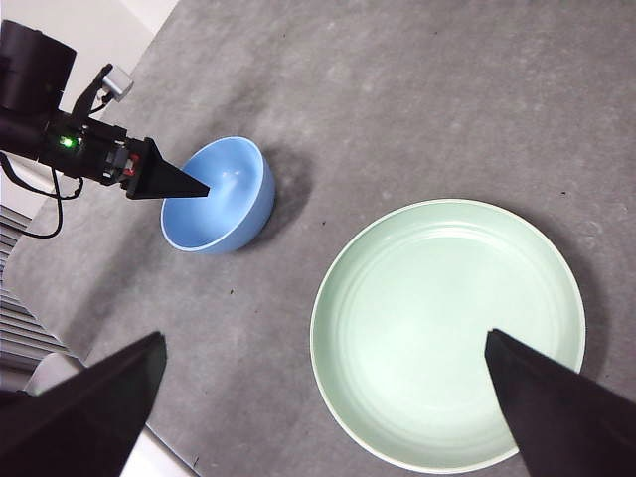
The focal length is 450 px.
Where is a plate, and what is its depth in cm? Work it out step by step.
Location: (448, 328)
Edges: (358, 444), (528, 222)
Size in pixels = sqrt((528 - 358)**2 + (444 - 222)**2) = 280 px
Actual size ~ 19.8 cm
Distance from the camera = focal length * actual size / size in pixels = 450 * 19.8 / 280 = 31.8 cm
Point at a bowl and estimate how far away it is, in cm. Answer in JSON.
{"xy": [234, 194], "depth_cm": 51.8}
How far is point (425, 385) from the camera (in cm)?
33.1
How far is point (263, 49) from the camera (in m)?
0.63
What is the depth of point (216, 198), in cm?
52.1
